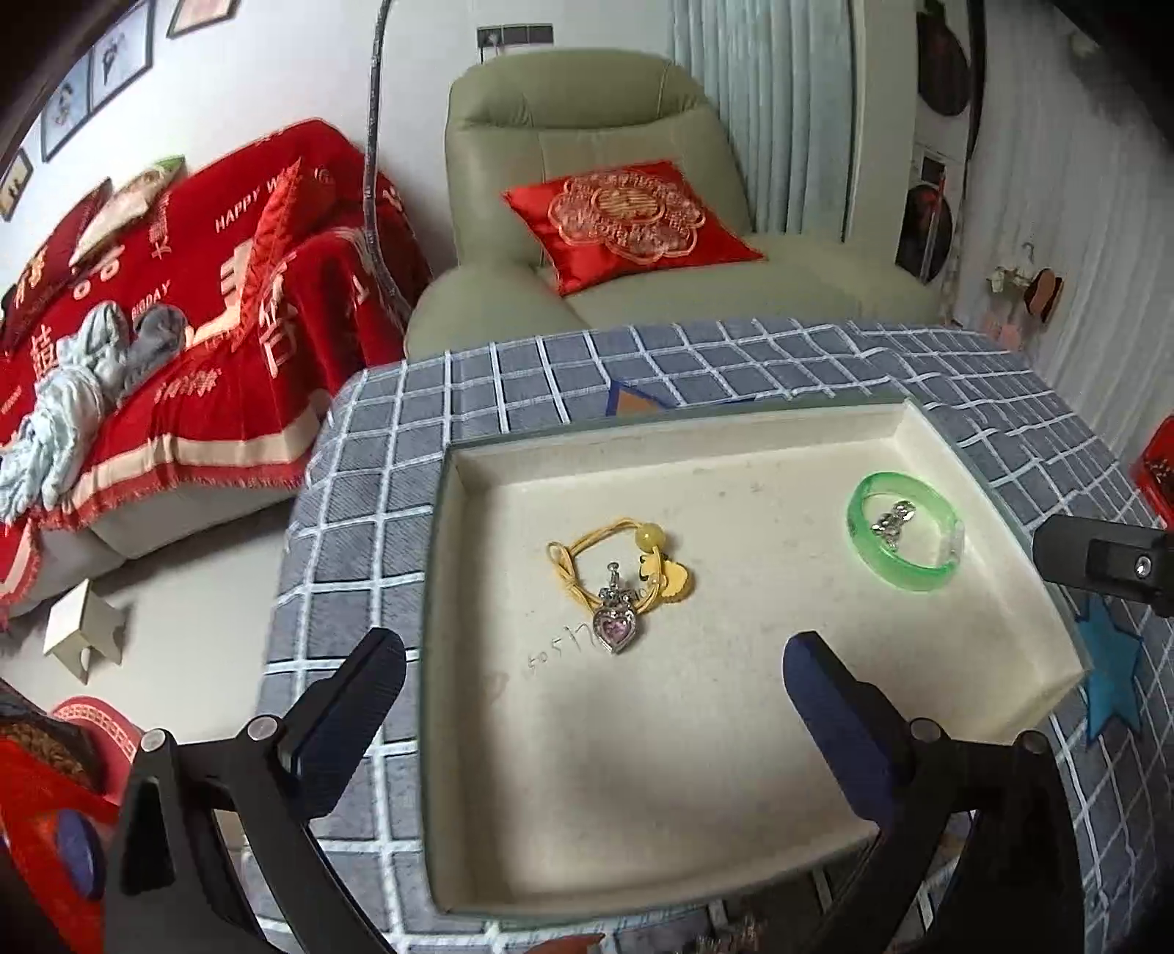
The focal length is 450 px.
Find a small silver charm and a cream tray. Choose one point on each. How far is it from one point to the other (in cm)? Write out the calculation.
Small silver charm: at (613, 621), depth ~ 17.9 cm
Cream tray: at (662, 773), depth ~ 14.1 cm
Offset in the image plane ~ 5.2 cm
Depth offset = 17.9 - 14.1 = 3.8 cm
Straight-line distance = sqrt(offset in the image plane**2 + depth offset**2) = sqrt(5.2**2 + 3.8**2) = 6.4 cm
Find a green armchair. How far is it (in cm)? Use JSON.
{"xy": [527, 117], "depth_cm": 79.8}
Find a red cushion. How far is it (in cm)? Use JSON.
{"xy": [609, 223], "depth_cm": 72.4}
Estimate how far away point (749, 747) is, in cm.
14.4
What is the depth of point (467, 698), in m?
0.163
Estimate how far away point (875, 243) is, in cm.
96.1
